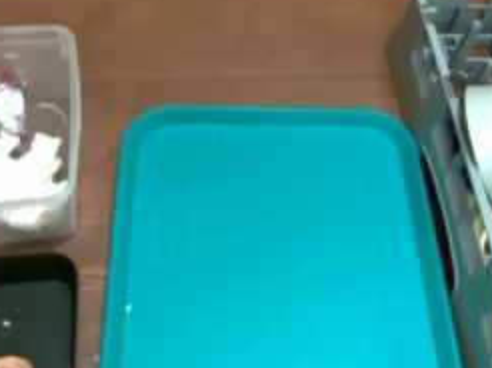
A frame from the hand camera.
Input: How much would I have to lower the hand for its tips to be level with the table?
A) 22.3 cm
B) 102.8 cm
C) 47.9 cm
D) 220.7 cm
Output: C
